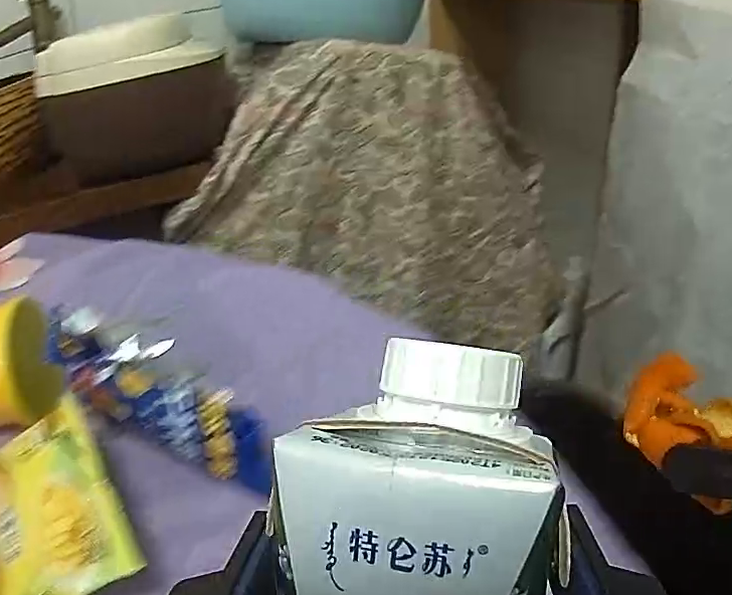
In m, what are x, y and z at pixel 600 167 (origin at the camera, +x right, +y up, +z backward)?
(0.422, 0.246, -1.056)

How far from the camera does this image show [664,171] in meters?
0.596

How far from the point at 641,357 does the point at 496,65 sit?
0.795 metres

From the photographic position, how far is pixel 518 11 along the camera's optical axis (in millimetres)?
1165

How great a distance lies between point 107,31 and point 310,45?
0.841 ft

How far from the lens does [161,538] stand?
0.236 metres

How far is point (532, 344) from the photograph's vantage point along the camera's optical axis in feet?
3.236

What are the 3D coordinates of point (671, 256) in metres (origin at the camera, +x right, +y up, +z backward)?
(0.322, 0.049, -0.602)

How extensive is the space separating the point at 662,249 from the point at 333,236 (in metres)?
0.408

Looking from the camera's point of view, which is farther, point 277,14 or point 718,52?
point 277,14

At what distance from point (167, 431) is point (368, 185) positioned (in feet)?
1.913

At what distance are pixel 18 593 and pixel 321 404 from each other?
166mm

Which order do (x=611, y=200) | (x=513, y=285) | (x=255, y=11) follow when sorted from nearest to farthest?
1. (x=611, y=200)
2. (x=255, y=11)
3. (x=513, y=285)

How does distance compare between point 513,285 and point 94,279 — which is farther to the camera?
point 513,285

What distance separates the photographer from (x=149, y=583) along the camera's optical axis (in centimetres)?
21.6

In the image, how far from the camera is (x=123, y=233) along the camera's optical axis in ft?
2.407

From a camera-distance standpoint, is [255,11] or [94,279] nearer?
[94,279]

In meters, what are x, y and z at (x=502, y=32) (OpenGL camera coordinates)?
(0.274, 0.564, -1.197)

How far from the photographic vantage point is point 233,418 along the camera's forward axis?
0.241m

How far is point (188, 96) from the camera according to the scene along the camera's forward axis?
66.6cm

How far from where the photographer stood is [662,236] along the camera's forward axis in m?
0.610

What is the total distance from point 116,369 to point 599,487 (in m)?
0.473

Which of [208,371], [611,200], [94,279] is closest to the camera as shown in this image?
[208,371]
